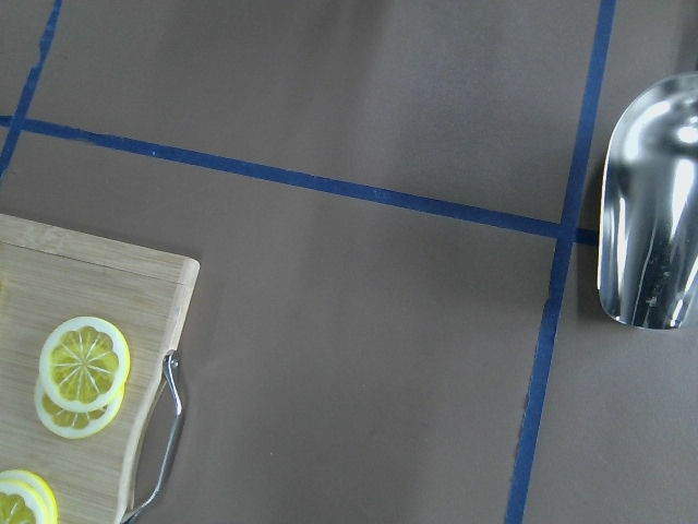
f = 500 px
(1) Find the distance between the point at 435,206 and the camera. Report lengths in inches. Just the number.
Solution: 13.3
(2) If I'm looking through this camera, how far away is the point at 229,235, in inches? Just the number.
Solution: 13.8
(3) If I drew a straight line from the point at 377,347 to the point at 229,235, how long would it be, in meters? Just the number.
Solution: 0.128
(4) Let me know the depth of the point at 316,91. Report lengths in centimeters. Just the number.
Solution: 36.0
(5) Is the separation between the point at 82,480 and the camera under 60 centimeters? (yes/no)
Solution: yes
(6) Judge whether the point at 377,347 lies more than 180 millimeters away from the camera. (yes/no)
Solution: yes
